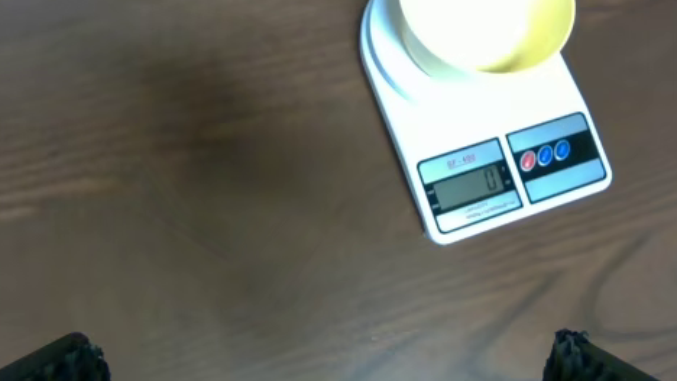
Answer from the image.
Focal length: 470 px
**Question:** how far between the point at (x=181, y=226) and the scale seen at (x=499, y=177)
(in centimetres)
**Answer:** approx 23.5 cm

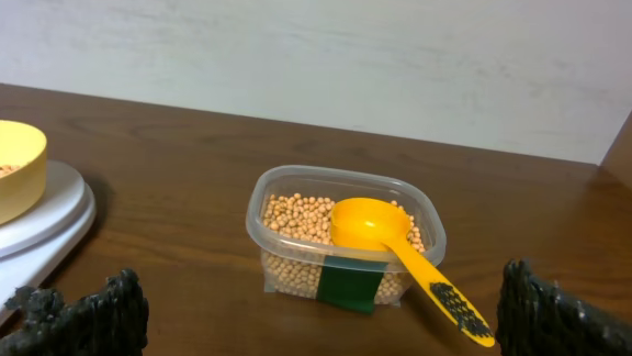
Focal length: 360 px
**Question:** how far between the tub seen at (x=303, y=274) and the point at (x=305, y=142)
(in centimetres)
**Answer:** approx 30.8 cm

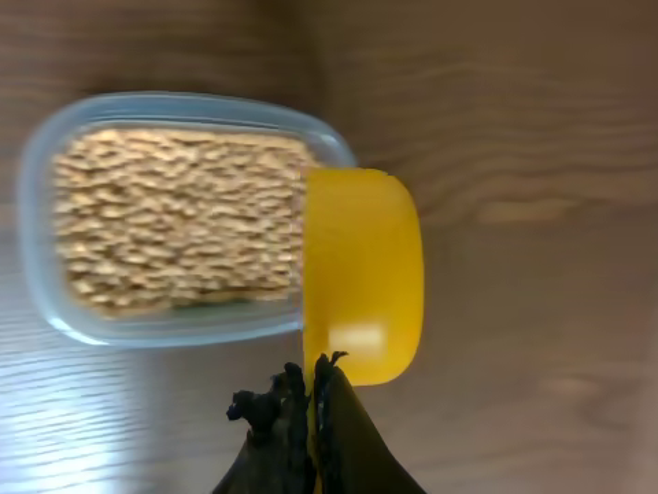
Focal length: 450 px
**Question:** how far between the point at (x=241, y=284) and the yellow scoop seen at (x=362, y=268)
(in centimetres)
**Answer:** approx 15.1 cm

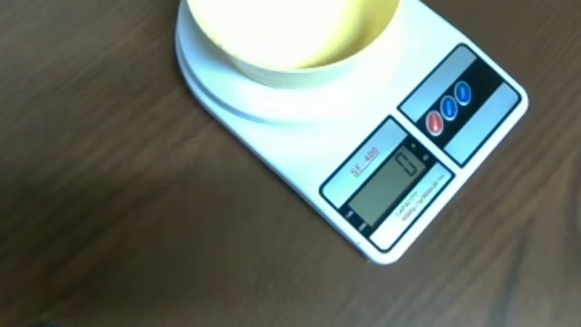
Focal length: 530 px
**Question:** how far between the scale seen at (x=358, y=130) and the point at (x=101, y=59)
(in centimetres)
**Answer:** approx 18.4 cm

